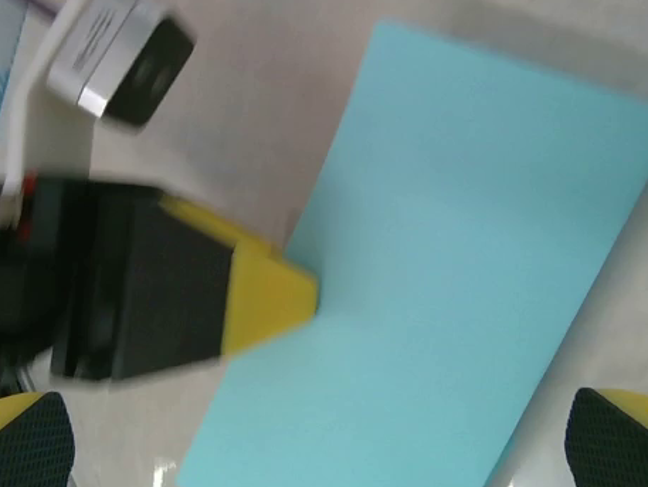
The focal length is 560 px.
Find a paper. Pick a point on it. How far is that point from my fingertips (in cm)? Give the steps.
Where the fingertips would meet: at (318, 419), depth ≈ 9.3 cm
Paper: at (484, 175), depth ≈ 16.7 cm
Ahead = object depth - fingertip depth = 16.7 - 9.3 = 7.4 cm
Right of the fingertips ≈ 5.1 cm
Down from the fingertips ≈ -4.5 cm
Total distance = √(ahead² + right² + down²) = √(7.4² + 5.1² + (-4.5)²) = 10.1 cm
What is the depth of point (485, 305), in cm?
16.5
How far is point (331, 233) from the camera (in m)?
0.196
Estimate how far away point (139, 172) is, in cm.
35.2
